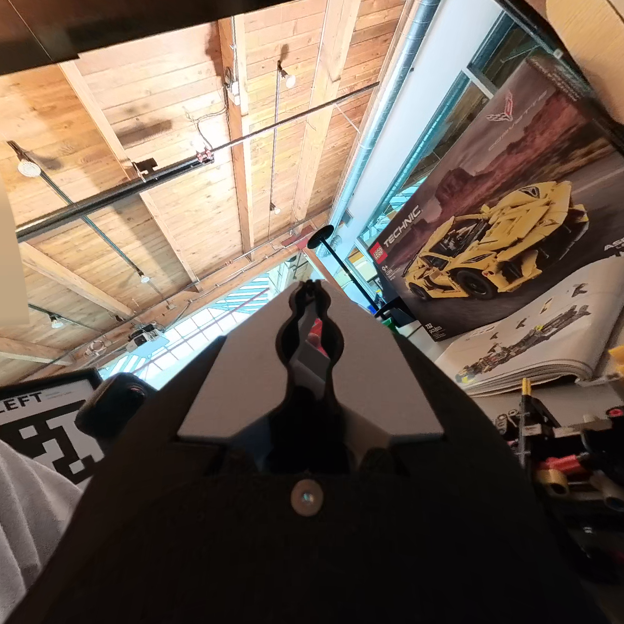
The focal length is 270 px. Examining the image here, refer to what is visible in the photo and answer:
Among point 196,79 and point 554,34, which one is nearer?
point 554,34

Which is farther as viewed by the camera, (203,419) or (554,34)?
(554,34)

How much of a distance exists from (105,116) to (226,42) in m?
1.157

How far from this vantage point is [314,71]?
3.213 meters

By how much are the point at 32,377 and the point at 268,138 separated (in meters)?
5.147

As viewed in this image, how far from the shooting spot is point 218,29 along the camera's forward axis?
2243 millimetres

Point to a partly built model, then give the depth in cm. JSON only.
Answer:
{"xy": [565, 453], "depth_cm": 13.7}

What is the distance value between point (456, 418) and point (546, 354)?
0.248 metres

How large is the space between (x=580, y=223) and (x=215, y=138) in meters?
3.640

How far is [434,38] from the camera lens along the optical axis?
315.5 cm

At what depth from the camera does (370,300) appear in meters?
3.135

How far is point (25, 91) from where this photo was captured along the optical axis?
186.1cm

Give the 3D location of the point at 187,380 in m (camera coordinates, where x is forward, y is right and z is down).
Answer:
(0.078, -0.036, 0.020)

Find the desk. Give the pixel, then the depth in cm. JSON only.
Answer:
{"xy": [496, 404], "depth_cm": 26.4}

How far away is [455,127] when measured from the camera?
13.221 feet

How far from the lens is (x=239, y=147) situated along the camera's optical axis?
3239mm

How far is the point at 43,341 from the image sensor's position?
4.074m

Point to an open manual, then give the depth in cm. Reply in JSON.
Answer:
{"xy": [548, 334], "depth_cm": 27.8}

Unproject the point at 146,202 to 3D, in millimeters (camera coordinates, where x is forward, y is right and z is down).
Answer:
(2952, -1801, -1191)

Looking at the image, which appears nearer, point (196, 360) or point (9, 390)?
point (196, 360)
